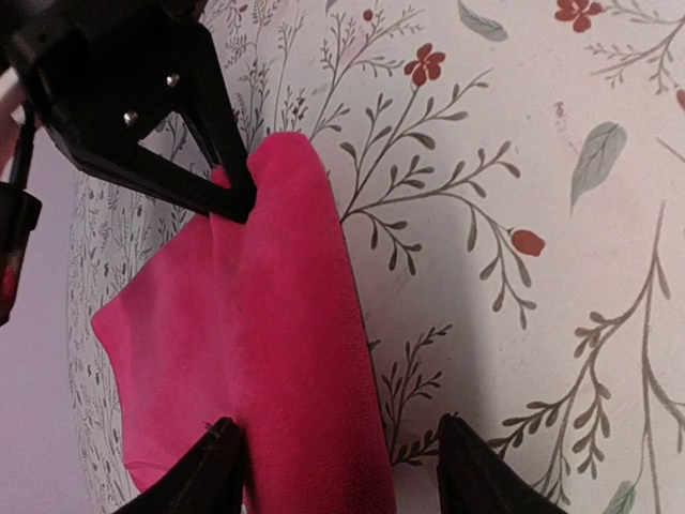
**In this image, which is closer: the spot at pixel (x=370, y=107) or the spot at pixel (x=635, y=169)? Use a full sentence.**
Between the spot at pixel (x=370, y=107) and the spot at pixel (x=635, y=169), the one more in the foreground is the spot at pixel (x=635, y=169).

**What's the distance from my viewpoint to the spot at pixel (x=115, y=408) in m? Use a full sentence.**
The depth of the spot at pixel (x=115, y=408) is 0.288 m.

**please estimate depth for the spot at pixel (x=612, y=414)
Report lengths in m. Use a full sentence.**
The spot at pixel (x=612, y=414) lies at roughly 0.075 m from the camera.

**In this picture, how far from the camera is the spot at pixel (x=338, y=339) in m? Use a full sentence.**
The range from the camera to the spot at pixel (x=338, y=339) is 0.110 m.

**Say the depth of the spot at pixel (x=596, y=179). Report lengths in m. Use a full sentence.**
The z-distance from the camera to the spot at pixel (x=596, y=179) is 0.086 m.

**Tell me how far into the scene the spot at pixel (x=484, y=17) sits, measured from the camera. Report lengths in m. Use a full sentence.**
In camera coordinates, the spot at pixel (x=484, y=17) has a depth of 0.112 m.

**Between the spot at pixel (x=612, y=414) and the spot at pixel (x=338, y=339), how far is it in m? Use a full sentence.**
A straight line from the spot at pixel (x=338, y=339) to the spot at pixel (x=612, y=414) would be 0.086 m long.

